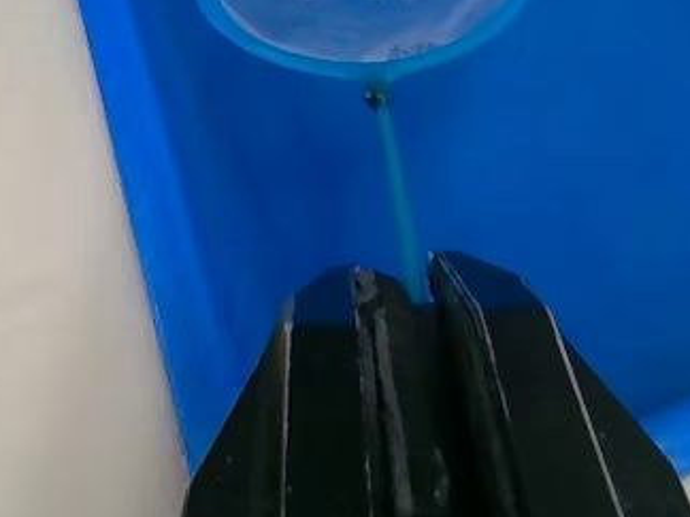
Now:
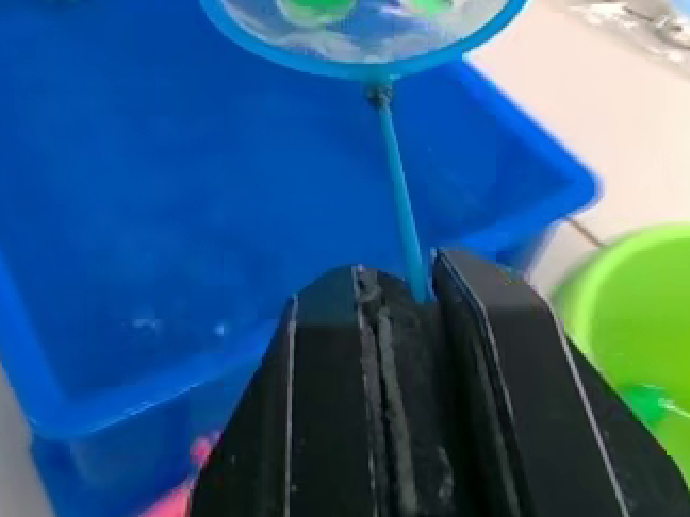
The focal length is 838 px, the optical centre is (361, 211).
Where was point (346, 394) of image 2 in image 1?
on the gripper
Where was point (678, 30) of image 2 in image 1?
out of view
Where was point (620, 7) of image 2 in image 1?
out of view
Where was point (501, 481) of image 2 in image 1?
on the gripper
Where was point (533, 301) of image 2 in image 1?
on the gripper
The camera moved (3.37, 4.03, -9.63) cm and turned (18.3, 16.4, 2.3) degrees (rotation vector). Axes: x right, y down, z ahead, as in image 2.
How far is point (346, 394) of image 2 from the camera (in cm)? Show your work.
Match in image 1: it moves with the camera, so can't triangulate
Depth ≈ 6.5 cm
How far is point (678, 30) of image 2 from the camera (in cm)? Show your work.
Match in image 1: out of view, so can't triangulate
Depth ≈ 48.8 cm
